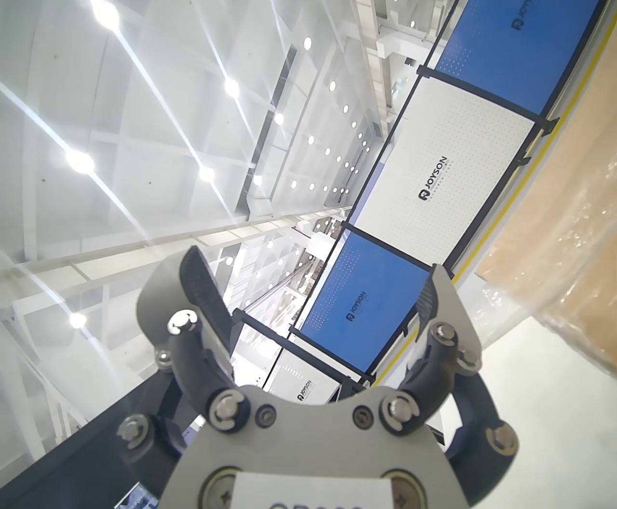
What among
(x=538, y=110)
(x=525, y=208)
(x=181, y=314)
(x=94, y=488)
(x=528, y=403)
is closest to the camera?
(x=181, y=314)

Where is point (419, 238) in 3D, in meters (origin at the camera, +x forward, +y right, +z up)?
(2.183, 0.993, 0.152)

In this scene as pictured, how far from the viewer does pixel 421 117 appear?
6.382 feet

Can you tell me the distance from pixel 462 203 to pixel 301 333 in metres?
2.203

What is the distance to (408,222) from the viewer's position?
2.181 m

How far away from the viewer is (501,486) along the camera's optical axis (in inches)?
8.80

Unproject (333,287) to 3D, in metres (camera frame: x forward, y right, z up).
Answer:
(2.562, 0.207, -0.362)

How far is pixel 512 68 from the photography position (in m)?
1.640

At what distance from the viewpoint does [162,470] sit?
52 mm

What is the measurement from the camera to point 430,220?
6.938 ft

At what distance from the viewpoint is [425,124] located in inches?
76.65

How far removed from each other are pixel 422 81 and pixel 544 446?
8.045 feet

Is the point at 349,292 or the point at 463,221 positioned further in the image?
the point at 349,292

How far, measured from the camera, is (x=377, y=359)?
2599mm

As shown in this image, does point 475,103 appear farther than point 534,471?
Yes

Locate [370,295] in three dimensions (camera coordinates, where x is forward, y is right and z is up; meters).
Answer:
(2.450, 0.596, -0.434)

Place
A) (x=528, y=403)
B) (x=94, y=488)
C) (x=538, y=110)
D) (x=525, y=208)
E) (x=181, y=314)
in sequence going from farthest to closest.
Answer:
(x=538, y=110) → (x=94, y=488) → (x=528, y=403) → (x=525, y=208) → (x=181, y=314)

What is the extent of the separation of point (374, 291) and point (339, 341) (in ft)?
2.468

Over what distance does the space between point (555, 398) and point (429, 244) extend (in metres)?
2.124

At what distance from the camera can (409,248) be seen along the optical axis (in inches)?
87.93

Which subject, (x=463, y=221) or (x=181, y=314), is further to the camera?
(x=463, y=221)

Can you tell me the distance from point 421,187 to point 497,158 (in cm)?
62.5

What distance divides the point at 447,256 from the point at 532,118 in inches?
51.47
